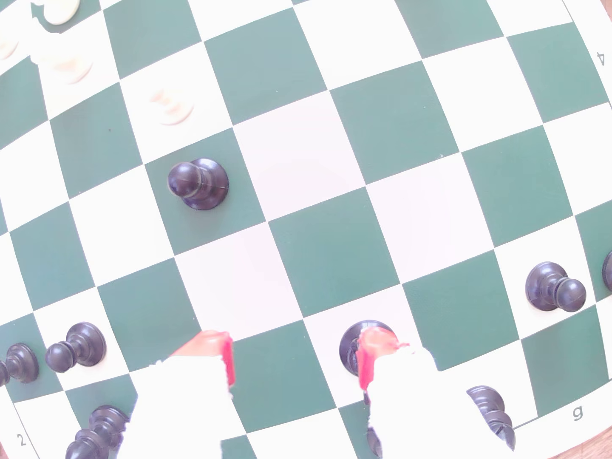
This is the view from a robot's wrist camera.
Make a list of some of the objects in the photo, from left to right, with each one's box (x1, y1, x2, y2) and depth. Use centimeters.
- white chess knight: [28, 18, 93, 84], 16.7 cm
- black chess pawn: [45, 322, 106, 373], 18.7 cm
- white chess pawn: [150, 88, 194, 125], 18.5 cm
- black chess pawn: [167, 158, 229, 210], 17.0 cm
- black chess pawn: [467, 385, 516, 450], 17.7 cm
- black chess pawn: [525, 262, 586, 312], 17.5 cm

